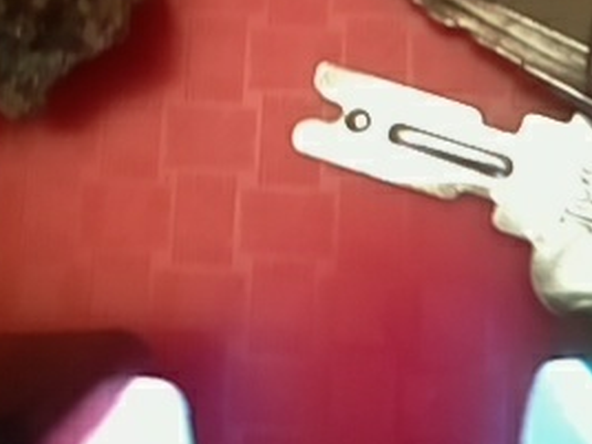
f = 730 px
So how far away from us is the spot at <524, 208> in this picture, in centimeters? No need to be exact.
It's roughly 7 centimeters from the lens.

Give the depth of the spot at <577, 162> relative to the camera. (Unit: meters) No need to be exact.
Looks like 0.07 meters.

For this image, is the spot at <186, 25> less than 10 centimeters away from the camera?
Yep

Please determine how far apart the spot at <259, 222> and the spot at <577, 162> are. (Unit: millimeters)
Just about 31 millimeters.

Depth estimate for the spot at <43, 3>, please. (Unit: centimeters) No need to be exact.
That's 6 centimeters.

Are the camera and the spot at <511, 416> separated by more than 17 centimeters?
Nope

